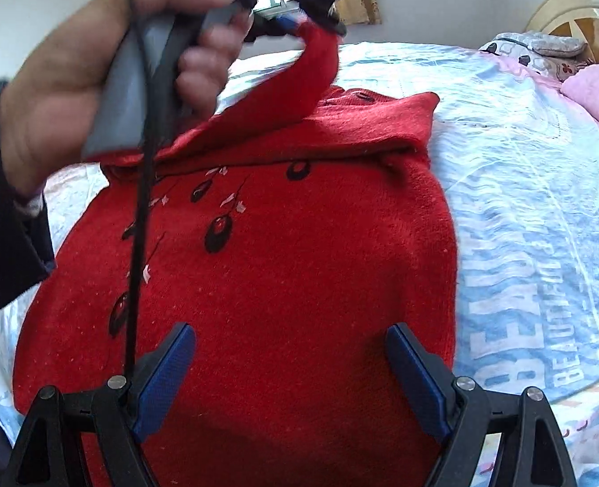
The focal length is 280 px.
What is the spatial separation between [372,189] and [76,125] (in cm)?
16.4

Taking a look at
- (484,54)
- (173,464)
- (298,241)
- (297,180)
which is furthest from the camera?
(484,54)

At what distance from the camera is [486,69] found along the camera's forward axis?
1.493ft

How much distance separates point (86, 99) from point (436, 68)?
648 millimetres

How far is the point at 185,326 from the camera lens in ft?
0.338

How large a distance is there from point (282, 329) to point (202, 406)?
53mm

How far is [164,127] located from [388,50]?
99.9 centimetres

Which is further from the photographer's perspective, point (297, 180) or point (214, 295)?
point (297, 180)

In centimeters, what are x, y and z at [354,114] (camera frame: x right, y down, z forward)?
(5.5, -12.6, 24.5)

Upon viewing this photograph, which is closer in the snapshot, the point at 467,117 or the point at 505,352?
the point at 505,352

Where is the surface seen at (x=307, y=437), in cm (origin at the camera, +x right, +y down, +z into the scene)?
(0.4, 7.7, 8.9)

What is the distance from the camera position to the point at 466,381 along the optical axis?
0.067m

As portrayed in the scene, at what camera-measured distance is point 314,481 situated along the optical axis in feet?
0.254

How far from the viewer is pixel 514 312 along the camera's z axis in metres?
0.103

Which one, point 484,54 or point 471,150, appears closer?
point 471,150

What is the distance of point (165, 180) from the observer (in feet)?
0.822

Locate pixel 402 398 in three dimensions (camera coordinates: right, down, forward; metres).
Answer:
(0.042, 0.061, 0.092)

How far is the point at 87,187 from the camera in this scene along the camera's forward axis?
1.123 ft

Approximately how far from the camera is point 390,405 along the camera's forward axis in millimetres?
91

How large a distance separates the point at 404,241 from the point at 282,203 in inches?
3.27

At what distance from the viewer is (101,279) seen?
0.171 meters

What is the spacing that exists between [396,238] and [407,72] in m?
0.482

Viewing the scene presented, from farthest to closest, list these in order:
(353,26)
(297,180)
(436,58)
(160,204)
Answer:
(353,26) → (436,58) → (160,204) → (297,180)
